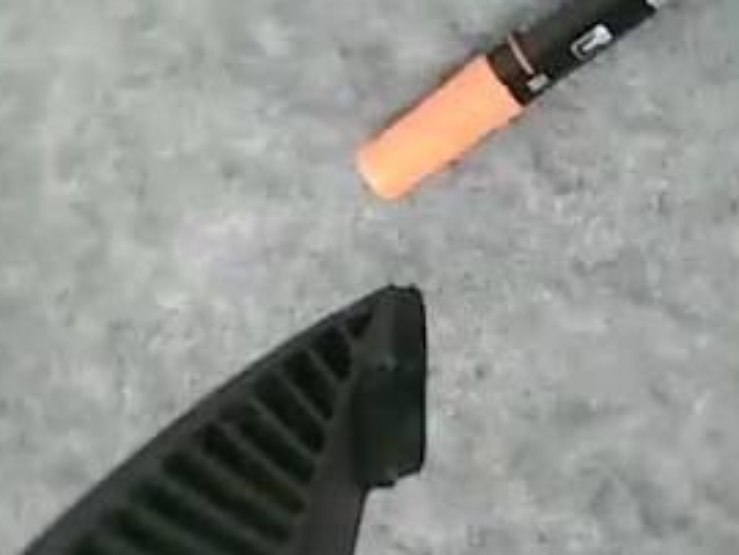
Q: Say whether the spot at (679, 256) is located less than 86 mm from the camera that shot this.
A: No
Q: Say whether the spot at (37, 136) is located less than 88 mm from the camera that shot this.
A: No
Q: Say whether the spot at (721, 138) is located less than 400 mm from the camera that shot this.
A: Yes
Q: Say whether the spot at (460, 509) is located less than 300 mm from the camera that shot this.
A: Yes
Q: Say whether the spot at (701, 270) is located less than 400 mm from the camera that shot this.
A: Yes
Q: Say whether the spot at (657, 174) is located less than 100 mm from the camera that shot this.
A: No
